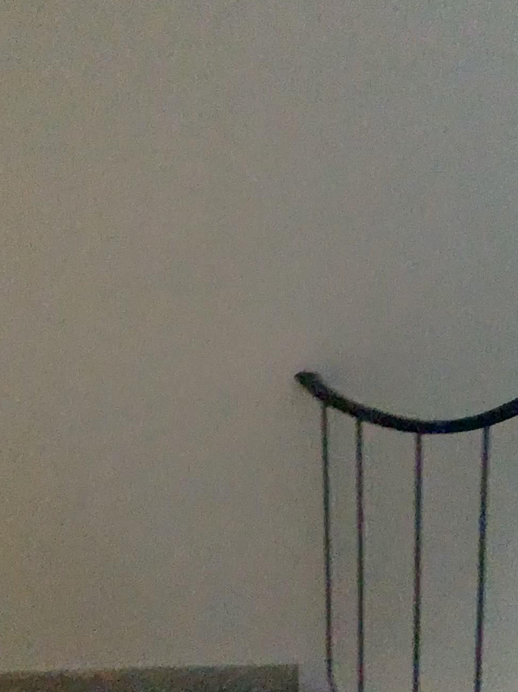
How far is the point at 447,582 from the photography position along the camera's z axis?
2.25m

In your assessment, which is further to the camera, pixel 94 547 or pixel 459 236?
pixel 94 547

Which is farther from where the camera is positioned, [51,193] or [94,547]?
[94,547]

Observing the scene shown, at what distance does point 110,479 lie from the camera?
2.18m

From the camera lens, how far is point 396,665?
2310 mm

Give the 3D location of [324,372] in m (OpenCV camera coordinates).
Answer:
(0.16, 0.07, 2.10)

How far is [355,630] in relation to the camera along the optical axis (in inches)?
88.7

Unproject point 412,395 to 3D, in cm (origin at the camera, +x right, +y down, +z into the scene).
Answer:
(38, 13, 210)

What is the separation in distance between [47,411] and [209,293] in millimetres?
518

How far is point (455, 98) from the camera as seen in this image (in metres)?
1.92

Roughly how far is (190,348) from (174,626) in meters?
0.79

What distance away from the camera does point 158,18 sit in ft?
6.20

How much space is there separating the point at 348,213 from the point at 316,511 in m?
0.77

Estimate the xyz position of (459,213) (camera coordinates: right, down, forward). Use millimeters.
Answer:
(471, -311, 1981)

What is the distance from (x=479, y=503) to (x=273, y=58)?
1.21m

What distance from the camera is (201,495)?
2.19 m

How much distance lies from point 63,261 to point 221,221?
1.29 feet

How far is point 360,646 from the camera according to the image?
7.42 ft

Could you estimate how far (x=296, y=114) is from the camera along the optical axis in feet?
6.35

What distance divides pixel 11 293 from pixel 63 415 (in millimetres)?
332
